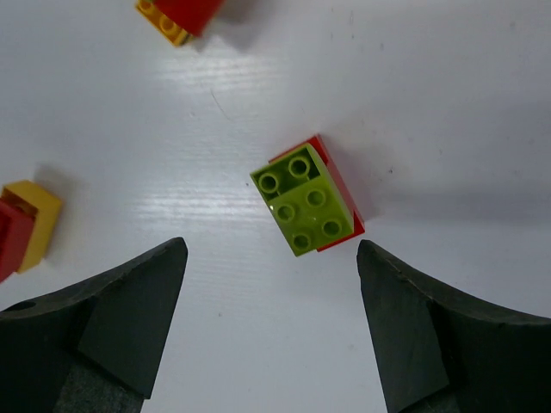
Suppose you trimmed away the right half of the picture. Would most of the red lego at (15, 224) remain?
yes

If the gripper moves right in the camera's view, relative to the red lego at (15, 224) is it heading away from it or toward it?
away from it

